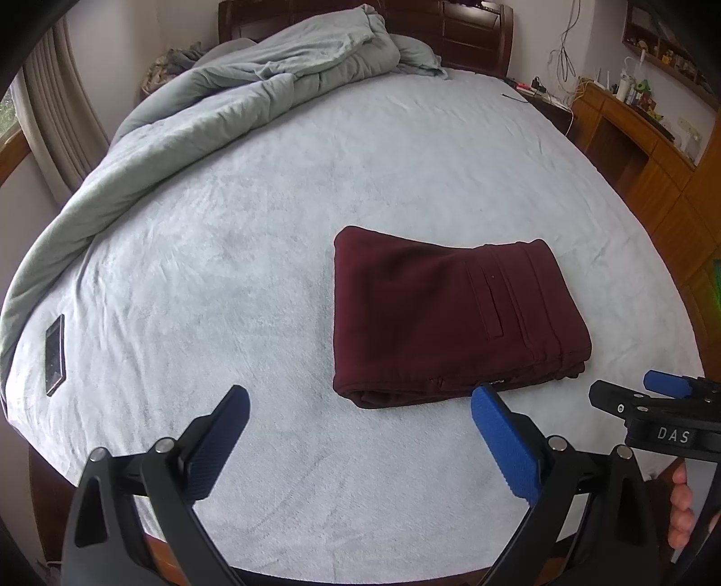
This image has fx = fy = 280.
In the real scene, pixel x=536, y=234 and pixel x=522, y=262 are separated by 18.5 centimetres, point to point.
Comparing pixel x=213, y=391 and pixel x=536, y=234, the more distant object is pixel x=536, y=234.
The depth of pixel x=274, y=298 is 38.7 centimetres.
